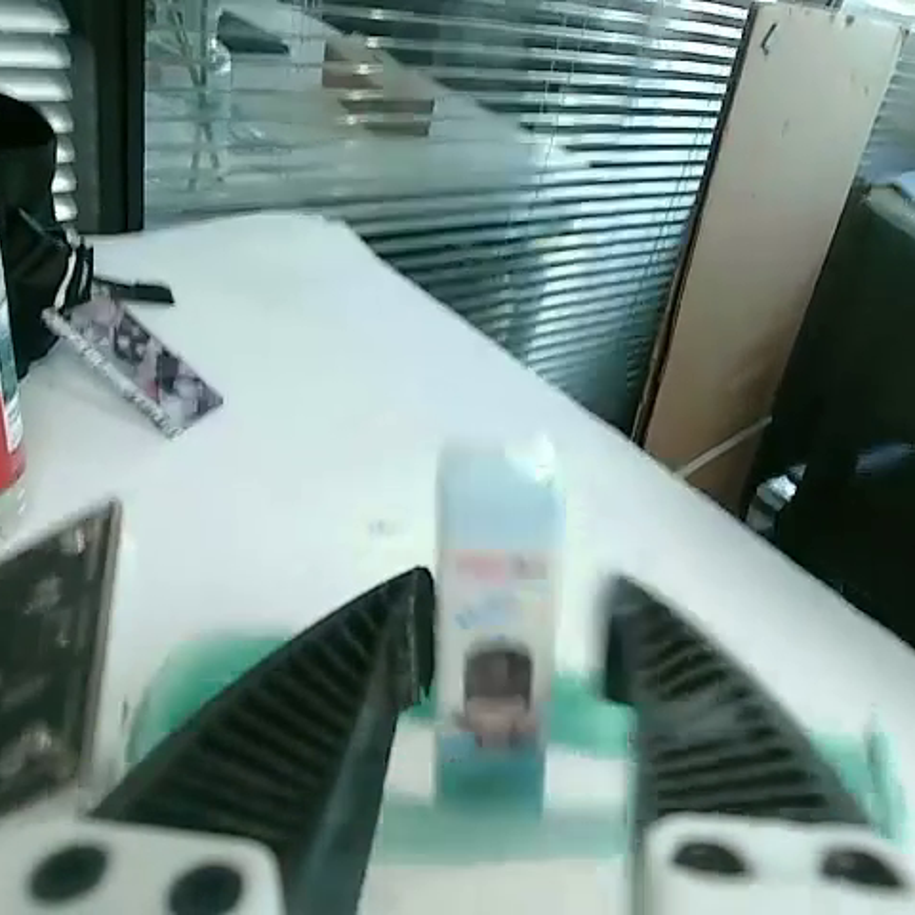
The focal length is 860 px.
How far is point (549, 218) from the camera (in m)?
1.02
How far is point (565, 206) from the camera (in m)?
1.03
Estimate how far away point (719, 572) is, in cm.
49.8
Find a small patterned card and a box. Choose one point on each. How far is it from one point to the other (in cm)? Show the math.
Small patterned card: at (142, 365), depth ~ 48.1 cm
Box: at (498, 639), depth ~ 12.8 cm
Gap in the image plane ~ 21.2 cm
Depth gap = 48.1 - 12.8 = 35.3 cm
Distance = sqrt(gap in the image plane**2 + depth gap**2) = sqrt(21.2**2 + 35.3**2) = 41.2 cm
